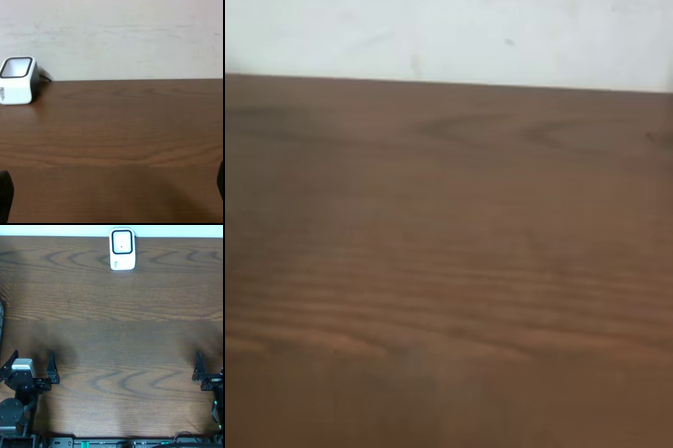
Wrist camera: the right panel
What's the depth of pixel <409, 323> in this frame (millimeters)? That's 339 mm.
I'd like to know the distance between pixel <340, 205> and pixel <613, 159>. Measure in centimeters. Straight line: 21.4 cm.
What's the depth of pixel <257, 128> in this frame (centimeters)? 51.5 cm or so.
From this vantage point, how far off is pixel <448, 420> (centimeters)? Looks like 29.1 cm.
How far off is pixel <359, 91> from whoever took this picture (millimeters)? About 576 mm.
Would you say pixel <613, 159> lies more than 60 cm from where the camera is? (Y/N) N
